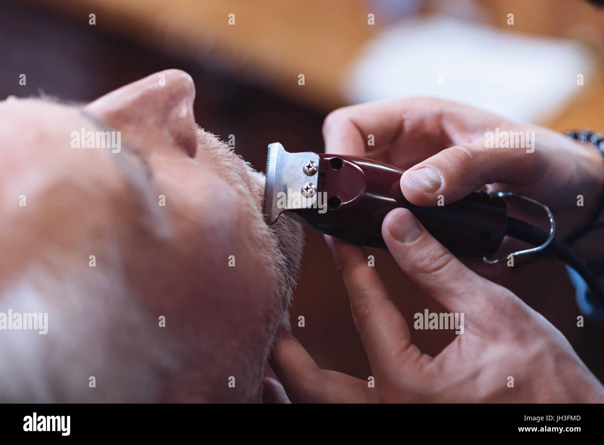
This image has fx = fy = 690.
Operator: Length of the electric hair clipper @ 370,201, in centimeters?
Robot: Estimated 12.5 cm.
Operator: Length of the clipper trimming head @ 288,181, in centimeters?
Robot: Estimated 3.9 cm.
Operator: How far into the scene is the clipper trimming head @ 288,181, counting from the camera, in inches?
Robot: 13.9 in from the camera.
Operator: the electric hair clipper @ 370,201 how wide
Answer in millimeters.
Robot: Something like 43 mm.
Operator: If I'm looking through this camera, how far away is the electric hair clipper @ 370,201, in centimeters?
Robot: That's 35.3 cm.
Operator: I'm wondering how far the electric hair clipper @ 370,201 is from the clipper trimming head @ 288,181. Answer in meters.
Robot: Roughly 0.043 m.
